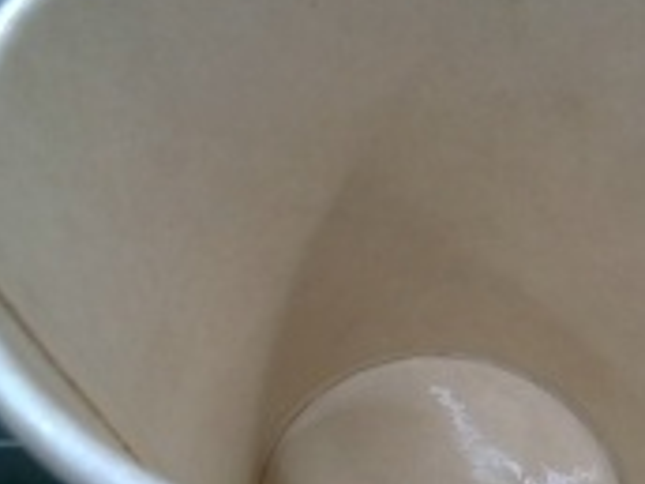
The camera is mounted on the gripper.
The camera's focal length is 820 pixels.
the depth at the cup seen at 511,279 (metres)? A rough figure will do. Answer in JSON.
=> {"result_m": 0.14}
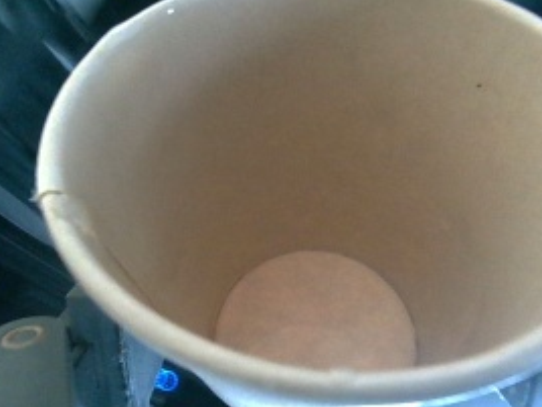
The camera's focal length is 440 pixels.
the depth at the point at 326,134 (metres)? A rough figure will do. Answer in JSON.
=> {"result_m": 0.12}
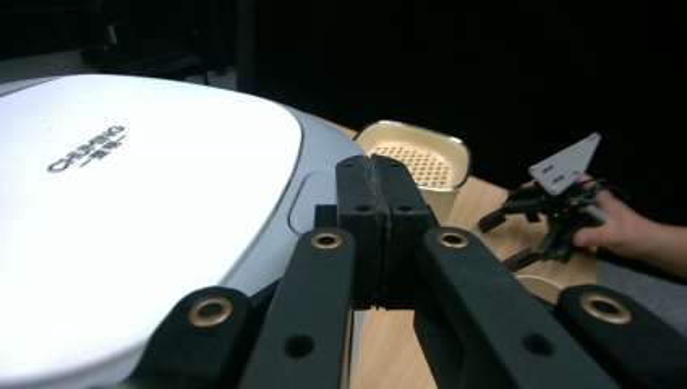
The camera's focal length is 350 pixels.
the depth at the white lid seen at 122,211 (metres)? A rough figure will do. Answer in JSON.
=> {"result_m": 0.12}
